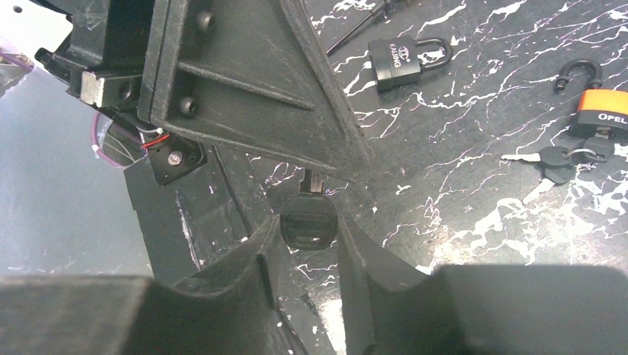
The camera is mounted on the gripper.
- Euclidean distance to the key from fingertips: 0.7 cm
- the dark padlock located at (x=403, y=58) offset from the gripper tips along pointing direction: 23.6 cm
- end effector tip to the orange-topped padlock located at (x=603, y=111) distance: 30.0 cm
